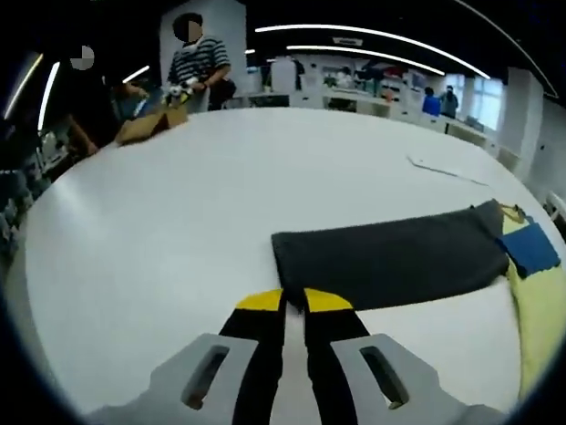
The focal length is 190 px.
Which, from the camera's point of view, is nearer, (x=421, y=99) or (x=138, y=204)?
(x=138, y=204)

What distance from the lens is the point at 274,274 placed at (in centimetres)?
16.9

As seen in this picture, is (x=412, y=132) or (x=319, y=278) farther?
(x=412, y=132)

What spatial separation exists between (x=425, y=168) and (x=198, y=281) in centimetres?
48.2

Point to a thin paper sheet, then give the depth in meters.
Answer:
[444, 167], 0.353 meters

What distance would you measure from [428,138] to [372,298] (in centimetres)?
76.1

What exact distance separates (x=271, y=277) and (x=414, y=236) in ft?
0.55

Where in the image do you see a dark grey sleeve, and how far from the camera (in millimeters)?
(394, 263), 163 millimeters

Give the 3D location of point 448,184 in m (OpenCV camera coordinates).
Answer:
(0.347, -0.057, 0.292)

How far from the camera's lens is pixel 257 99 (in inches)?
81.78

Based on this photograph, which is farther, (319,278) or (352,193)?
(352,193)

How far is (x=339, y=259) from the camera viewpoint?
0.567 feet

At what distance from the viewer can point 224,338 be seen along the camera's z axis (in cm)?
6.5

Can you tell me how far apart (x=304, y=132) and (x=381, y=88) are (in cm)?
542.8

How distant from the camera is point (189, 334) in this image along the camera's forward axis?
118mm

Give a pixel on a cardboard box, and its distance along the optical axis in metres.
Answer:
[148, 126], 0.638 metres

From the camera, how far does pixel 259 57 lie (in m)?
3.66

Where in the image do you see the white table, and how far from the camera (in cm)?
(175, 231), 21.8 cm

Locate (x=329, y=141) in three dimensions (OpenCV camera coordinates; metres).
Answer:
(0.119, -0.182, 0.467)

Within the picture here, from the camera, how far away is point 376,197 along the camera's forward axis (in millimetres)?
263

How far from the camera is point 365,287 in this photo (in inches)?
5.78
